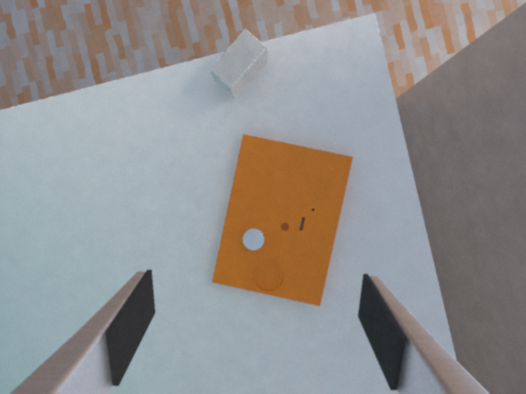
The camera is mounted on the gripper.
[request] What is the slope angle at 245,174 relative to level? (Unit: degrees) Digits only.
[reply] 0
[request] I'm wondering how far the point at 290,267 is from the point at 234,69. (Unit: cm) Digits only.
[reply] 27.3
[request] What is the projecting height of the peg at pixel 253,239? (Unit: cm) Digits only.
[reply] 0.7
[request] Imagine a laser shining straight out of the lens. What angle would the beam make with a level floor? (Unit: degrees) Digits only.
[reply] 88
